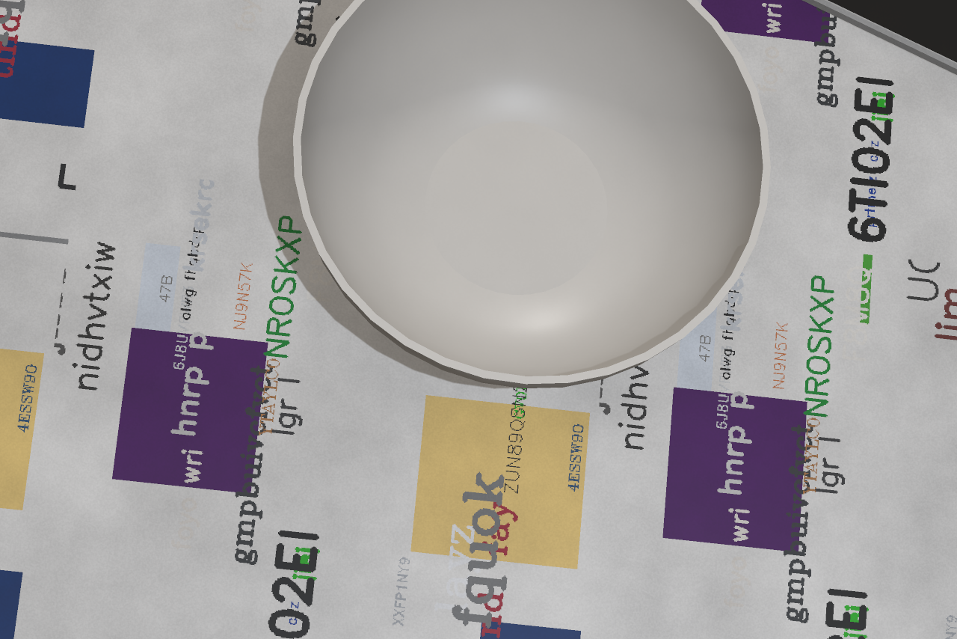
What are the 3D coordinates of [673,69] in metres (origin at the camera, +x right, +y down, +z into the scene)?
(0.078, -0.100, 1.168)

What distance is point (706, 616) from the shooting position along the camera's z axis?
1141 mm

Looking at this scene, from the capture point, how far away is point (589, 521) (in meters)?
1.148

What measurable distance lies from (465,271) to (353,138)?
0.229 feet

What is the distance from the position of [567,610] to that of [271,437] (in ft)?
0.442

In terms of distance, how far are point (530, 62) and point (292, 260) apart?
0.126 meters

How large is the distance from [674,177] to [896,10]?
125 millimetres

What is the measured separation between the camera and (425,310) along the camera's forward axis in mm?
1151

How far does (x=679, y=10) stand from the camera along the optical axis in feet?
3.765

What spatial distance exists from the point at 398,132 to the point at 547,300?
0.091 metres

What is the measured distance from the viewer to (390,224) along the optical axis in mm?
1167

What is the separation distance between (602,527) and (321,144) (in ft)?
0.612

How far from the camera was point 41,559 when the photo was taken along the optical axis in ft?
3.692

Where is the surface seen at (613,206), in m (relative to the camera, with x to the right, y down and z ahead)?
(0.055, -0.046, 1.181)

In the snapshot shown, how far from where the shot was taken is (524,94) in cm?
119.0

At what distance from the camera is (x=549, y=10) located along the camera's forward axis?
1.174m

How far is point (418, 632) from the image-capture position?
113.0cm

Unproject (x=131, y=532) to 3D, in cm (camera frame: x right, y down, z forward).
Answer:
(-13.5, 8.3, 113.1)
